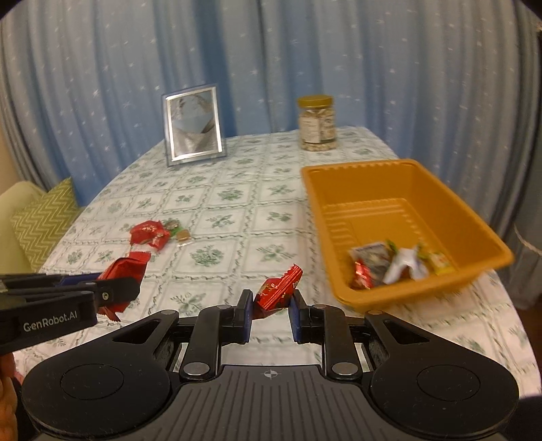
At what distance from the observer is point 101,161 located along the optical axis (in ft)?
3.199

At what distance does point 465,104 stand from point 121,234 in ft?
4.191

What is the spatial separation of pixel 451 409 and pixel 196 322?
81 millimetres

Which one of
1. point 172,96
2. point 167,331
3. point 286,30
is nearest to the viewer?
point 167,331

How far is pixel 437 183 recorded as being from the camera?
1.043 ft

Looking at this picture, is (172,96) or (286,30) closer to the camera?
(172,96)

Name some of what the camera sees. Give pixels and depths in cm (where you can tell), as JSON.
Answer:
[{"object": "green cushion", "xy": [41, 221]}, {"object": "orange tray", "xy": [339, 217], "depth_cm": 38.9}, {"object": "small red candy", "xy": [278, 288], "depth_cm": 13.0}]

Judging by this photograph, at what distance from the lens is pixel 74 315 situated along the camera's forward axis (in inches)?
3.83

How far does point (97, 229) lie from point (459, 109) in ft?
4.279

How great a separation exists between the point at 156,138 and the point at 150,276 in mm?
785

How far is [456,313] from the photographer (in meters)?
0.217

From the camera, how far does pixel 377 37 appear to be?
65.2 cm

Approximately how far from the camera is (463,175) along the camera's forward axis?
0.955 metres

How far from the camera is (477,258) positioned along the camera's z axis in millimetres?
233

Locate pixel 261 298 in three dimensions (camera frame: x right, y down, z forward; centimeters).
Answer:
(-0.4, 3.3, 12.9)

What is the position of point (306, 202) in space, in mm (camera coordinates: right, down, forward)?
(64, -56, 437)

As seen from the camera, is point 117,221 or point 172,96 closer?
point 117,221

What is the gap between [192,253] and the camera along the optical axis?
0.367 metres
